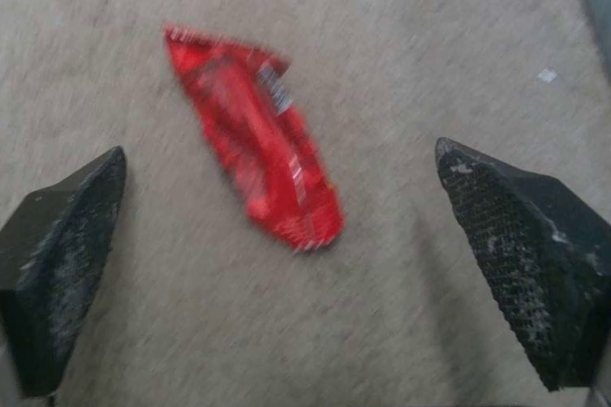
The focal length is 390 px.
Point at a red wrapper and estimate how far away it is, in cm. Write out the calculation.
Pixel: (256, 142)
Endpoints: (214, 151), (299, 112)
Size in the image = √((299 - 214)² + (151 - 112)²) = 94 px
Actual size ≈ 3.2 cm
Depth = focal length · actual size / size in the image = 390 · 3.2 / 94 = 13.3 cm
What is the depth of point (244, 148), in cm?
13.4
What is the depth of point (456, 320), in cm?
13.2
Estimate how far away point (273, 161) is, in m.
0.13
